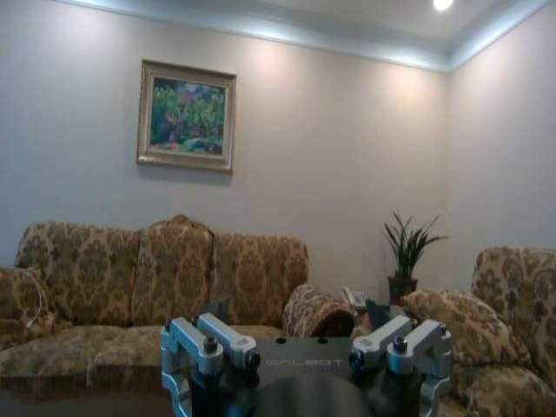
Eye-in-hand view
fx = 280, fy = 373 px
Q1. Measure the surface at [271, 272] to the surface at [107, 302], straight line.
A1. roughly 113.4 centimeters

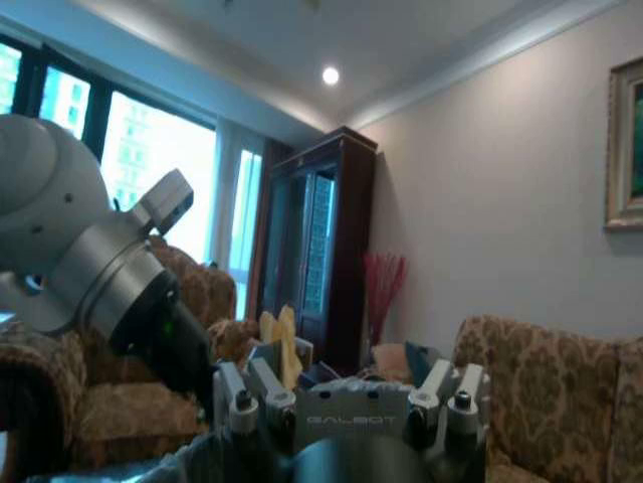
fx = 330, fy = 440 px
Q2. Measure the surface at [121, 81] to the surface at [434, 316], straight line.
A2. roughly 401.3 centimeters

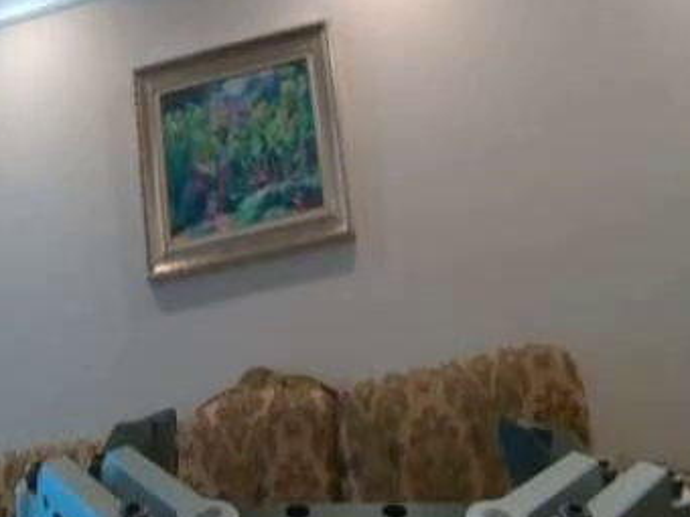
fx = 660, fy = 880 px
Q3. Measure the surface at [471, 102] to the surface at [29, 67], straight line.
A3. roughly 179.3 centimeters

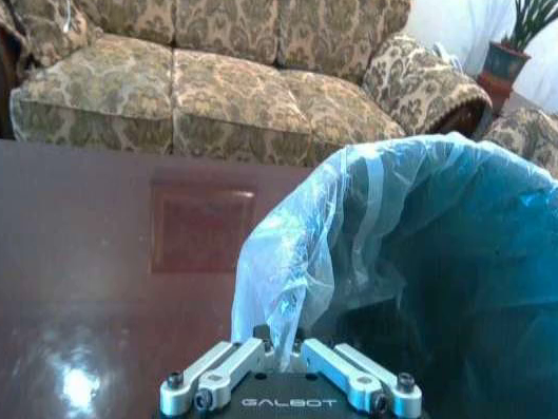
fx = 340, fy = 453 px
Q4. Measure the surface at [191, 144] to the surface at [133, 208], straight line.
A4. roughly 56.9 centimeters

